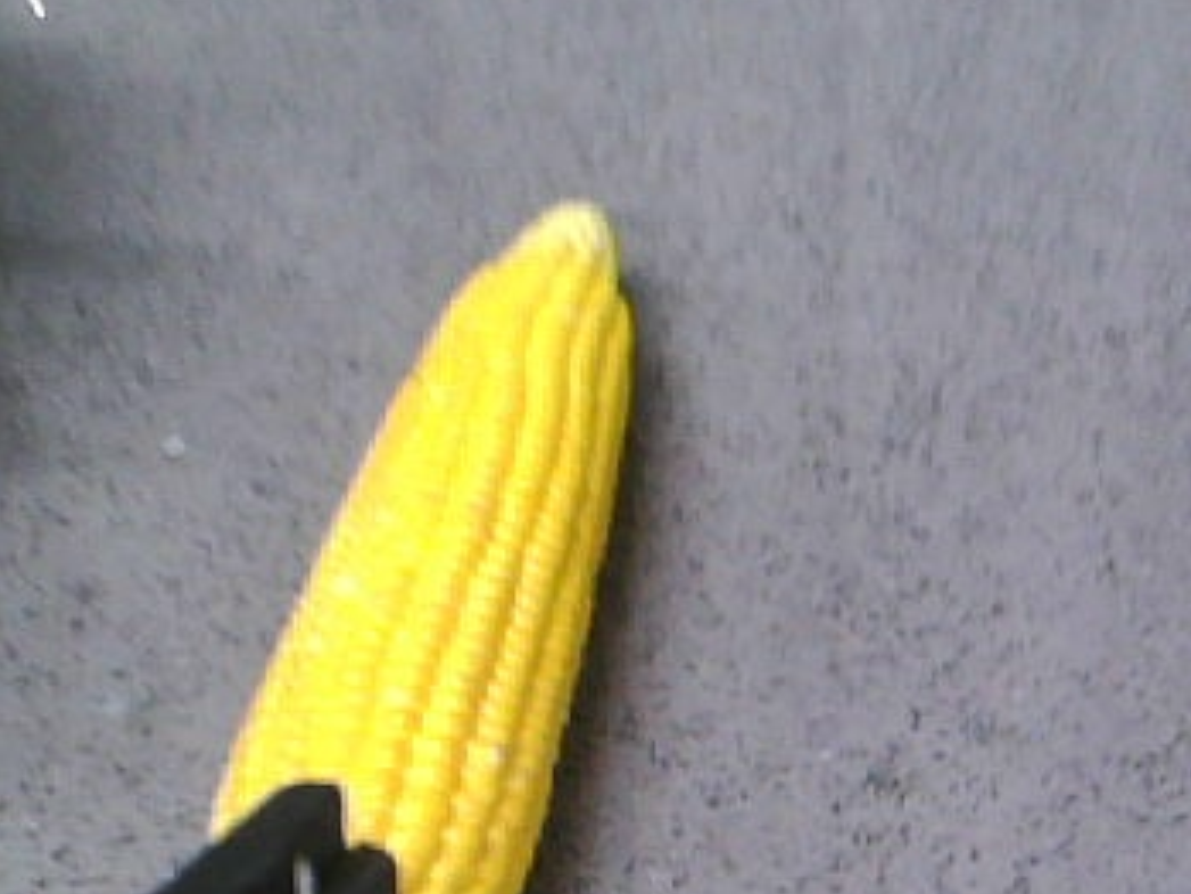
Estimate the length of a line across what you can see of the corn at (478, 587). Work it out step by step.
Physical size ≈ 4.8 cm
Edges: (333, 525), (584, 633)
Size in pixels = √((584 − 333)² + (633 − 525)²) = 273 px
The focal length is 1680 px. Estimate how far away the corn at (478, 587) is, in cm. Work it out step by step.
Depth = focal length × physical size / size in pixels = 1680 × 4.8 / 273 = 29.5 cm
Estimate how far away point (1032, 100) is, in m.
0.460
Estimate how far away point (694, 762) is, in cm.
31.3
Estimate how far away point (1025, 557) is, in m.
0.347
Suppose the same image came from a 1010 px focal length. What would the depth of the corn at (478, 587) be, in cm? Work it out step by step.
Depth = focal length × physical size / size in pixels = 1010 × 4.8 / 273 = 17.8 cm
